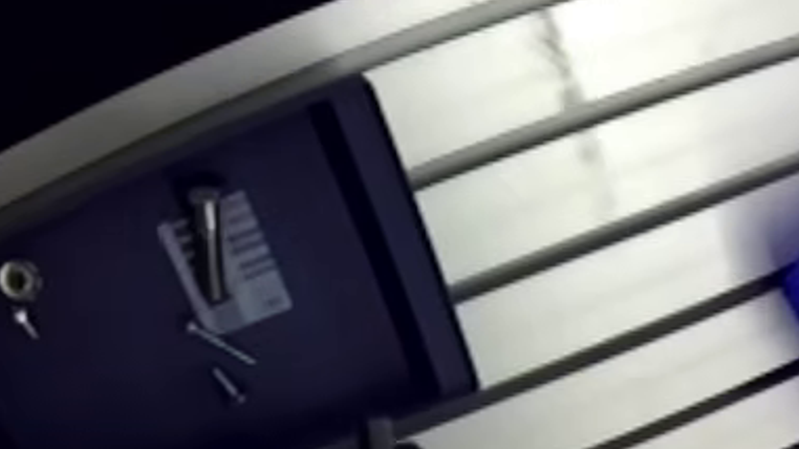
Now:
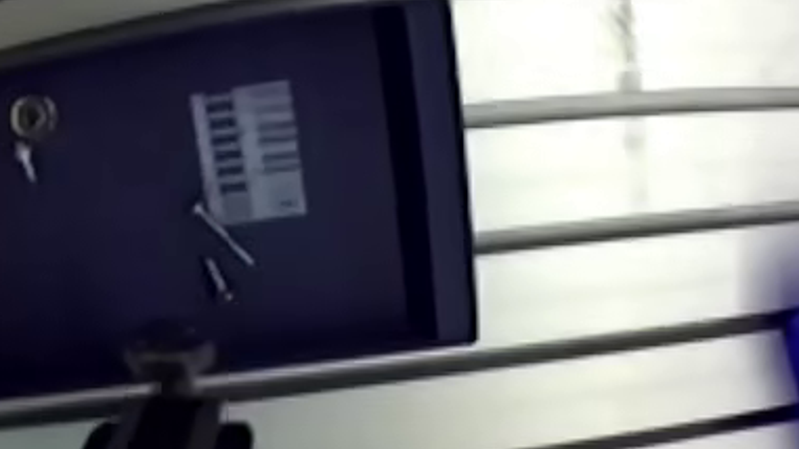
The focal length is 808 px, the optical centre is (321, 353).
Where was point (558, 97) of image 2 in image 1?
[506, 130]
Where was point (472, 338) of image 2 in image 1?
[474, 385]
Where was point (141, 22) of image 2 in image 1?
[92, 166]
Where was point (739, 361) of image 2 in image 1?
[745, 328]
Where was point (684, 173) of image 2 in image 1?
[647, 169]
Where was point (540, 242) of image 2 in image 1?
[522, 271]
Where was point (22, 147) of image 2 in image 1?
[18, 310]
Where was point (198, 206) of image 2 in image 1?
[191, 324]
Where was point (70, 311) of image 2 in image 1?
[104, 441]
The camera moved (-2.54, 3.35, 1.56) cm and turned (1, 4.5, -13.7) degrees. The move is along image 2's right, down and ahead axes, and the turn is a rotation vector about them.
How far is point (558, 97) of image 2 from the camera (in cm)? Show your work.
In image 1: (506, 130)
Lens distortion: too large to triangulate
Depth by eye ≈ 28.8 cm
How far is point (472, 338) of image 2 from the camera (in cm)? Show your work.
In image 1: (474, 385)
Lens distortion: small
Without the rotation = (474, 385) rotated by (-1, -4.5, 13.7) degrees = (396, 426)
Disparity in y = 426 - 338 = 88 px
Pixels from centre = 426 - 353 = 73 px
Depth = (focal length * move down - pixels from centre * move ahead) / disparity = (808 * 3.35 - 73 * 1.56) / 88 = (2706.8 - 113.88) / 88 = 2592.92 / 88 = 29.5 cm
